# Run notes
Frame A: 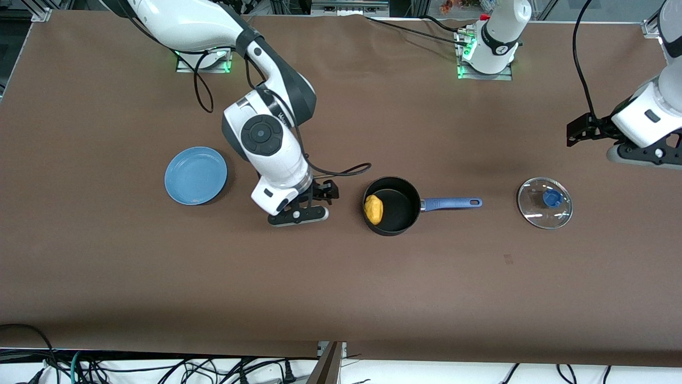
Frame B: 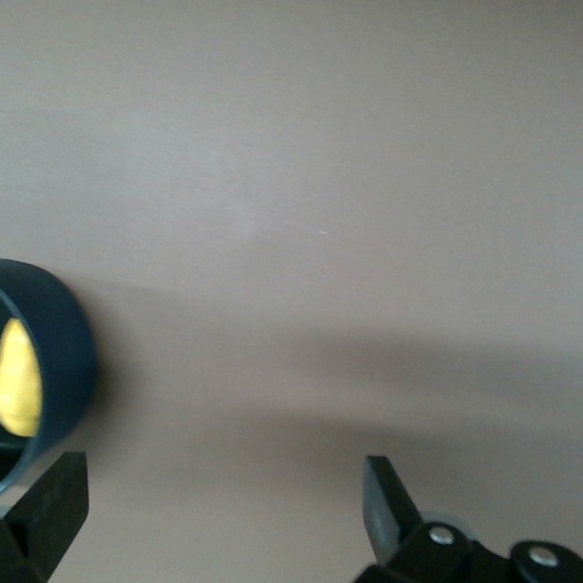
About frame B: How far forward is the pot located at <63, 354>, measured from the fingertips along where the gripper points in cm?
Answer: 16.0
